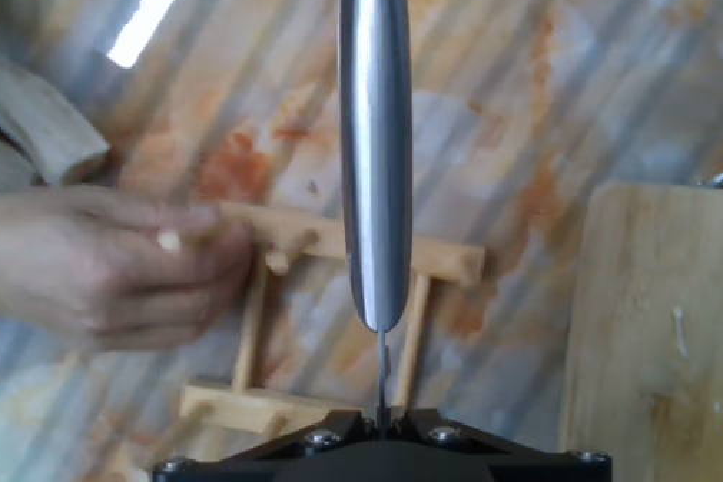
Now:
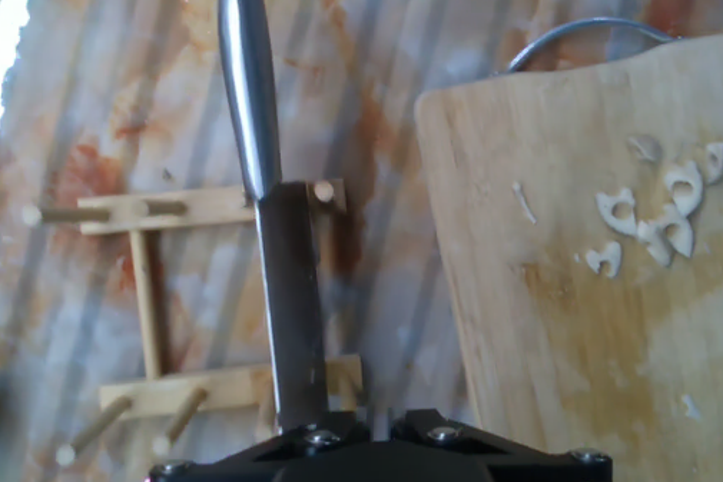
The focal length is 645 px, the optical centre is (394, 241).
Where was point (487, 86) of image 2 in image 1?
[683, 195]
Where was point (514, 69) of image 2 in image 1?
[720, 184]
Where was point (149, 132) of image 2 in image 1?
[309, 139]
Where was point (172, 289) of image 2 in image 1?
[284, 301]
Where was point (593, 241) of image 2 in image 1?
out of view
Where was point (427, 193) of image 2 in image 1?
[574, 285]
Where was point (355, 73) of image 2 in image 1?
[540, 136]
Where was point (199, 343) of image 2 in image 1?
[293, 362]
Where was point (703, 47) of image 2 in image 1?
out of view
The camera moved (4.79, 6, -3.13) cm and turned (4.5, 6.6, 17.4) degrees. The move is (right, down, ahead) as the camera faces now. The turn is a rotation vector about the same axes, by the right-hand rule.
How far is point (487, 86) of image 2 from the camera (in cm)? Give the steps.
In image 1: (683, 195)
Lens distortion: small
Without the rotation = (683, 195) rotated by (-4.5, -6.6, -17.4) degrees = (579, 177)
Disparity in x = 579 - 487 = 92 px
Pixels from centre = 579 - 394 = 185 px
Depth = (focal length * move right - pixels from centre * move ahead) / disparity = (645 * 4.79 - 185 * (-3.13)) / 92 = (3089.55 - (-579.05)) / 92 = 3668.6 / 92 = 39.9 cm
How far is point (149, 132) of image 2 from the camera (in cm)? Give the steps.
In image 1: (309, 139)
Lens distortion: small
Without the rotation = (309, 139) rotated by (-4.5, -6.6, -17.4) degrees = (214, 230)
Disparity in y = 230 - 132 = 98 px
Pixels from centre = 230 - 241 = -11 px
Depth = (focal length * move down - pixels from centre * move ahead) / disparity = (645 * 6 - (-11) * (-3.13)) / 98 = (3870 - 34.43) / 98 = 3835.57 / 98 = 39.1 cm
